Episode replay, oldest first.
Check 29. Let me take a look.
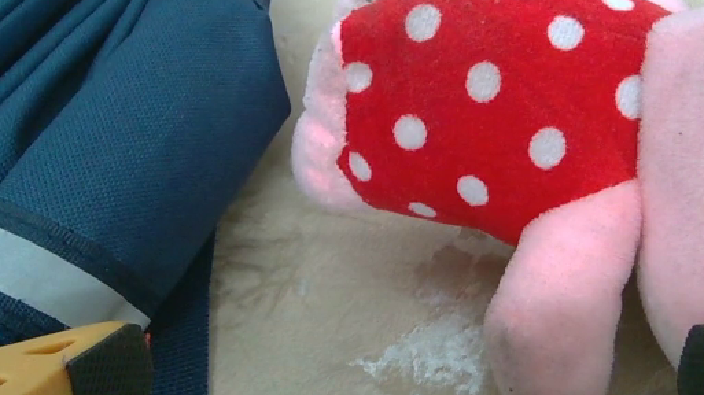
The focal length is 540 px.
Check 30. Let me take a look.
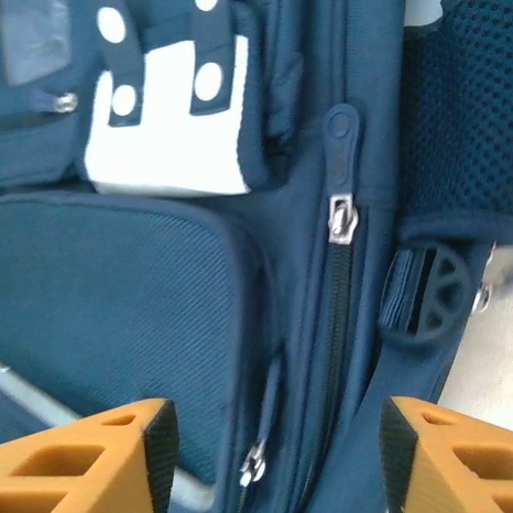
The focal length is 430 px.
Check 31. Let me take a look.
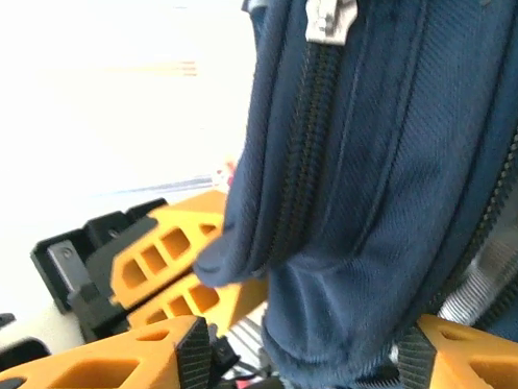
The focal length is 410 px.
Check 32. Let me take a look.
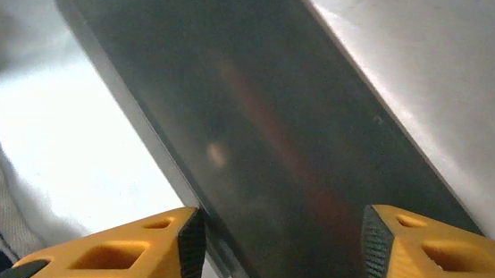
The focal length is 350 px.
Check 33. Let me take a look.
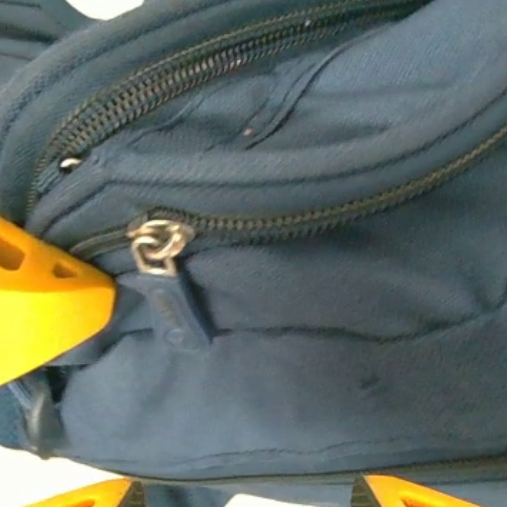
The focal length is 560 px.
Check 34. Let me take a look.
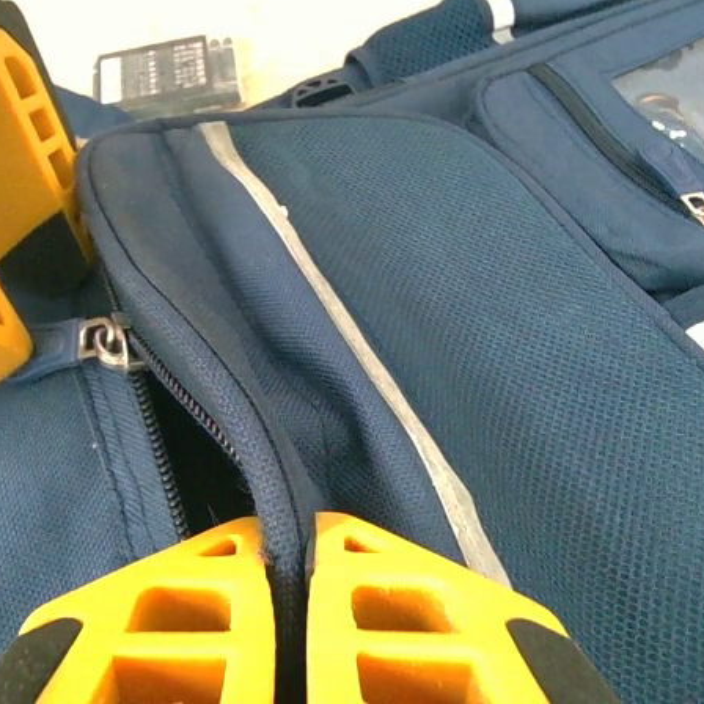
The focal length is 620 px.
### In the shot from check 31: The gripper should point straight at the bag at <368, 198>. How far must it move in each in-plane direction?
Right 0.014m; up 0.029m

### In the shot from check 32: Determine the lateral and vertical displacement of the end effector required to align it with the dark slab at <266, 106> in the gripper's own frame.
Left 0.005m; up 0.023m

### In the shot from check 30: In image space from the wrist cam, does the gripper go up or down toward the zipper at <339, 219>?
Up

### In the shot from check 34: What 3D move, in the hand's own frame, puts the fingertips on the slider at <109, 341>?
Left 0.039m; up 0.011m; forward 0.044m

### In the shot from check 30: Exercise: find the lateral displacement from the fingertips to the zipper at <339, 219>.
Right 0.020m

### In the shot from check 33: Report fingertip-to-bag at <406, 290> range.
0.052m

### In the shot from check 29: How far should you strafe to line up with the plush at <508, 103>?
Right 0.020m

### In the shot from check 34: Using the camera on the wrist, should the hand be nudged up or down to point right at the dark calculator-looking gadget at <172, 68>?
Up

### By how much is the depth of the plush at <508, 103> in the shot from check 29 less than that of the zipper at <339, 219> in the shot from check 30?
0.030m

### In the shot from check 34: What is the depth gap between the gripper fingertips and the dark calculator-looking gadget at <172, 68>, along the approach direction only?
0.319m

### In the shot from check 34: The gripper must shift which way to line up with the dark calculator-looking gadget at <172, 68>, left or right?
Left

